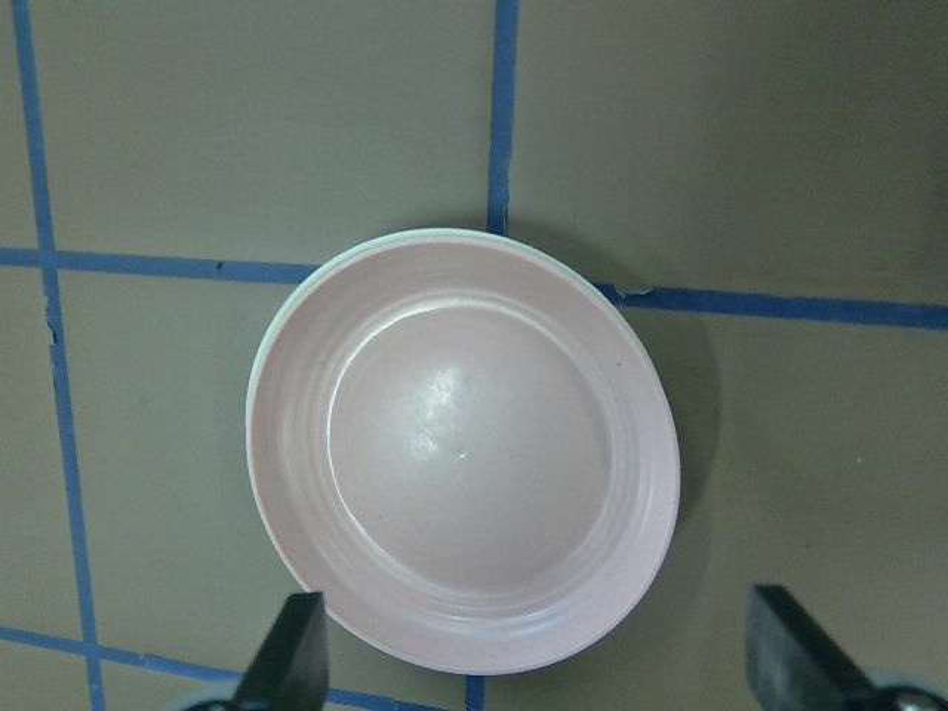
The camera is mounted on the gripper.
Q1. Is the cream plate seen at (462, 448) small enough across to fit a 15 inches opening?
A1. Yes.

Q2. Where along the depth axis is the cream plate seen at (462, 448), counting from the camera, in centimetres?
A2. 33.6

